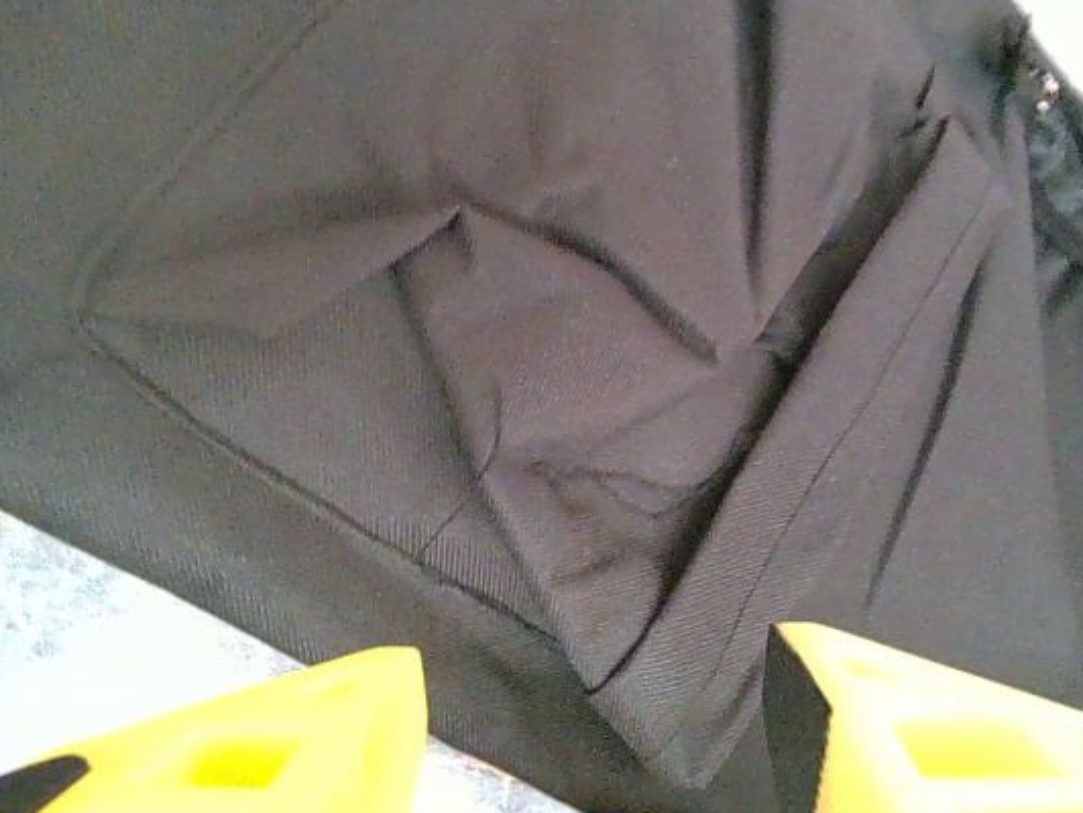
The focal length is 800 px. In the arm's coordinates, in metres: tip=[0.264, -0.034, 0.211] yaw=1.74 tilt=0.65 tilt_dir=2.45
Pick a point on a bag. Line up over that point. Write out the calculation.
Bag: at (634, 494)
Going straight down, the gripper lands at: (397, 526)
Error right in the image ≈ 0.056 m
Error up in the image ≈ 0.001 m
Image right, in the arm's axes = (cos(yaw), sin(yaw)) = (cos(1.74), sin(1.74)) = (-0.168, 0.986)
Image up, in the arm's axes = (-sin(yaw), cos(yaw)) = (-0.986, -0.168)
Move = error right · image right + error up · image up = 0.056 · (-0.168, 0.986) + 0.001 · (-0.986, -0.168) = (-0.010, 0.055) m
Target = tip + move = (0.264, -0.034) + (-0.010, 0.055) = (0.254, 0.021) m
Distance to move = √((-0.010)² + 0.055²) = 0.056 m
Lined up already (within 0.02 m)? 0.056 ≥ 0.02, so no
